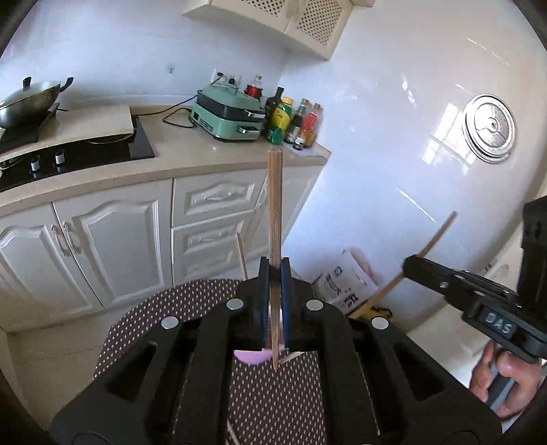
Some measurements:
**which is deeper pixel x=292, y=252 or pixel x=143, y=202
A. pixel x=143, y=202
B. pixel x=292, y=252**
B. pixel x=292, y=252

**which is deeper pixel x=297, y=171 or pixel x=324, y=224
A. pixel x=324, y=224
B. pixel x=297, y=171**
A. pixel x=324, y=224

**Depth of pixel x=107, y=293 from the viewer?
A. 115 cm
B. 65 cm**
B. 65 cm

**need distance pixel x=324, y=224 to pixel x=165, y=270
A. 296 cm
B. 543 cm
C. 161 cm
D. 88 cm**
D. 88 cm

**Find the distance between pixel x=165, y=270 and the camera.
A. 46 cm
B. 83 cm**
B. 83 cm

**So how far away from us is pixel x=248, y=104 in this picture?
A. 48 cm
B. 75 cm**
B. 75 cm

